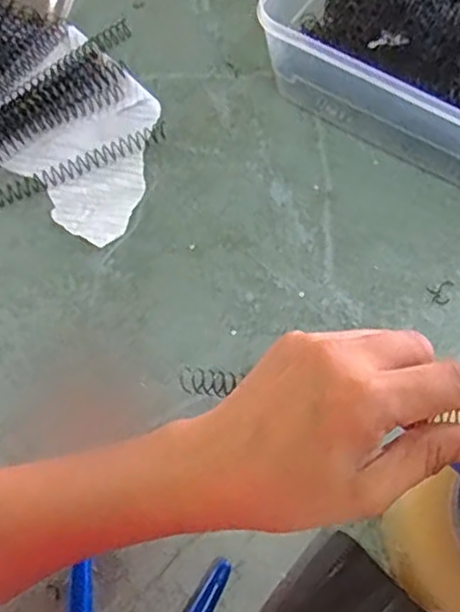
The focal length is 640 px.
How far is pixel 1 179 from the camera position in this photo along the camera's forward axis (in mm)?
470

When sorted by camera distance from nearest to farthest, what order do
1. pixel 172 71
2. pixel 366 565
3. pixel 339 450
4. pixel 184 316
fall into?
pixel 339 450
pixel 366 565
pixel 184 316
pixel 172 71

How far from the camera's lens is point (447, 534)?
0.304 meters

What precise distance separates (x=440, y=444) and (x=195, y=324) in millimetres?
212

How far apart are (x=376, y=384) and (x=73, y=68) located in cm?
39.1

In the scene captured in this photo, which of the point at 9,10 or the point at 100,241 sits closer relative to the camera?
the point at 100,241

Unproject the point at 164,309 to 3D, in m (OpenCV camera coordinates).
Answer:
(-0.042, 0.003, 0.424)

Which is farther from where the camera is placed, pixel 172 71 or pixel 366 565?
pixel 172 71

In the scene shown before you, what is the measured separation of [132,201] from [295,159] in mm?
121

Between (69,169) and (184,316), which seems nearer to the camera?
(184,316)

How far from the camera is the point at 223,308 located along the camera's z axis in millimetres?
422

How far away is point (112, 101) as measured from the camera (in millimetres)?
498

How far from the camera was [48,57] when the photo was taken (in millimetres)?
514

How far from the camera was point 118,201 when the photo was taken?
45.5 centimetres

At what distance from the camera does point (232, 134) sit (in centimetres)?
49.0

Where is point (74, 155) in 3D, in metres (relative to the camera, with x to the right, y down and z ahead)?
(-0.109, -0.106, 0.477)

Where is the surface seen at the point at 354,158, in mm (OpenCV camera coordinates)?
(91, -107, 474)

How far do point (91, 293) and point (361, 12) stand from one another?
0.912 ft

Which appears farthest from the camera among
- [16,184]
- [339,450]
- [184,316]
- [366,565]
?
[16,184]

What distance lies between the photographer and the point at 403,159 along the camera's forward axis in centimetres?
46.8

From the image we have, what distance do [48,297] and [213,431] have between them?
223mm

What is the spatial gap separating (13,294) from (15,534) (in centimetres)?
21.2
